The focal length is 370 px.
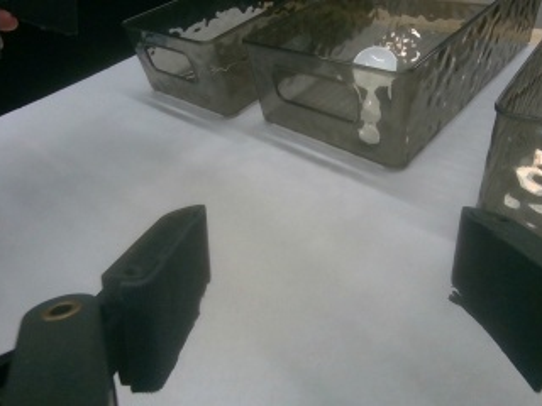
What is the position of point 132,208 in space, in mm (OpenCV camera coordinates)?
(-108, 5, 297)

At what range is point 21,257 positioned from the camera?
0.28 meters

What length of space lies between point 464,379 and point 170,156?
11.12 inches

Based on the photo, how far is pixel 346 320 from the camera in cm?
19.2

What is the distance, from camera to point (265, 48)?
284 millimetres

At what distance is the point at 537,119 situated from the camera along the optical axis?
0.16 m

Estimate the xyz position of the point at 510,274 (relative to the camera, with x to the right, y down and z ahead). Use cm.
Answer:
(4.8, 1.5, 7.1)

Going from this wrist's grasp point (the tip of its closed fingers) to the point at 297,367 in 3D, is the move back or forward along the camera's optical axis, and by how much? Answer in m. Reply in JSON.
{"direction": "forward", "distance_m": 0.069}

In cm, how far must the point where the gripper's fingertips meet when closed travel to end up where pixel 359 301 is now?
10.4

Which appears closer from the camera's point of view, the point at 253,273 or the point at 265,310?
the point at 265,310

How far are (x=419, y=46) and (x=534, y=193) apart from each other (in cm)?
28.4

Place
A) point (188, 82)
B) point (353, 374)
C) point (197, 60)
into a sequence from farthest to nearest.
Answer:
point (188, 82) > point (197, 60) > point (353, 374)

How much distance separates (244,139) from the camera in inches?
13.28

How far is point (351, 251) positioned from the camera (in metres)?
0.22

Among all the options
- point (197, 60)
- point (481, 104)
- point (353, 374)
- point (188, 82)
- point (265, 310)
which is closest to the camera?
point (353, 374)

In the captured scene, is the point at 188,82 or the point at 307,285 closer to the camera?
the point at 307,285

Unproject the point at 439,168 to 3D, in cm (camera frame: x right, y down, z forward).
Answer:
(12.3, -2.5, 25.9)

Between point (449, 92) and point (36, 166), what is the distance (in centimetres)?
38.1

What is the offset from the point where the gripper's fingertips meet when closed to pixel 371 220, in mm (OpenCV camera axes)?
(49, 5, 126)

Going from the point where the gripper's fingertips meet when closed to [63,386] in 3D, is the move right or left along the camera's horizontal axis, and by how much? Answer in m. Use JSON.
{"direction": "left", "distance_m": 0.044}

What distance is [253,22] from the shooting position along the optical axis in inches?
13.37

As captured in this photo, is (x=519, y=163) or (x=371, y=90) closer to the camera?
(x=519, y=163)

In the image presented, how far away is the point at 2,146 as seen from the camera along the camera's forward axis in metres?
0.42

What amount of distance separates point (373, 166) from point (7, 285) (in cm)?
27.2

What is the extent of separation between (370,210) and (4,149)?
1.293 ft

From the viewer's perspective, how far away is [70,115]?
1.460 ft

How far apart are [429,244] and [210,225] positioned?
0.15 meters
